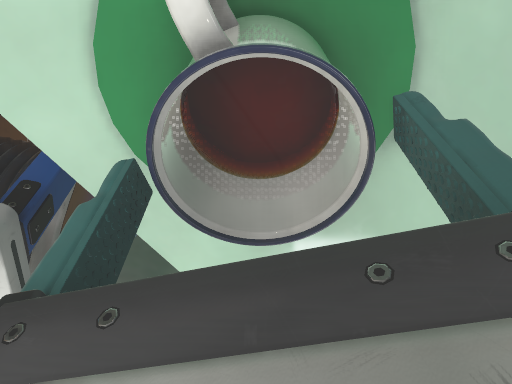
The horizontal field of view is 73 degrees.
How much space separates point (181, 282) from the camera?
68 millimetres

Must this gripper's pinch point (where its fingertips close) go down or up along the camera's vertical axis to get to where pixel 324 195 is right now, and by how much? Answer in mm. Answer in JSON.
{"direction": "down", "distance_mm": 21}

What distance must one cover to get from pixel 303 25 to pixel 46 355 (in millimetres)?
176

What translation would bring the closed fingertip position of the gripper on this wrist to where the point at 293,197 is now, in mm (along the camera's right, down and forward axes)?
(17, 22, 26)

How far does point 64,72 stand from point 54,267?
0.469 feet

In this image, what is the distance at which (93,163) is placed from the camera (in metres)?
0.241

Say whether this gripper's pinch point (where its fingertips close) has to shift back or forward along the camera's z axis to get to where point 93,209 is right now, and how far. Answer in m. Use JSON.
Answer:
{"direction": "back", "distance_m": 0.027}

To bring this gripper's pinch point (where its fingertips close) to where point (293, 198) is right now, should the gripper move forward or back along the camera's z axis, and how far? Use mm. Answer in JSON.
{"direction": "forward", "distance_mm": 25}

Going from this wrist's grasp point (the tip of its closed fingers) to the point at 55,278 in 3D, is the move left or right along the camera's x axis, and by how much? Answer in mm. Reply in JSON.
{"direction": "left", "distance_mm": 60}

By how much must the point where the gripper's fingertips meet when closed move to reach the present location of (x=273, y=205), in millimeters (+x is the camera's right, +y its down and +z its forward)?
(6, 26, 26)

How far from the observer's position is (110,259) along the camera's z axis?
0.397ft

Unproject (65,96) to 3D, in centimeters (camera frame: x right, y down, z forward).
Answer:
(-11.5, -5.8, 21.0)

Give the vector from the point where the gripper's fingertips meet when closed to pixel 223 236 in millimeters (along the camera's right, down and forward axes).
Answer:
(-17, 39, 7)

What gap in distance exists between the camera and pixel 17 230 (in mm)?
273

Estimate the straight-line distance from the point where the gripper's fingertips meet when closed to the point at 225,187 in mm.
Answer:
41

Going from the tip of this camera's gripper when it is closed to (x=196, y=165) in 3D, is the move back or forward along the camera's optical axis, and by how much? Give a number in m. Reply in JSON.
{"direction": "forward", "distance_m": 0.027}

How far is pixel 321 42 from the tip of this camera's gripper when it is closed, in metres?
0.076

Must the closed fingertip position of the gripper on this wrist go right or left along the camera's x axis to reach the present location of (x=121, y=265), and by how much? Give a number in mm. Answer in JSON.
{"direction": "left", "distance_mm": 52}

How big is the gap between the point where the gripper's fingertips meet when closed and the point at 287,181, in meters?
0.043

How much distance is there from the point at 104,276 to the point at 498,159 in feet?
0.403
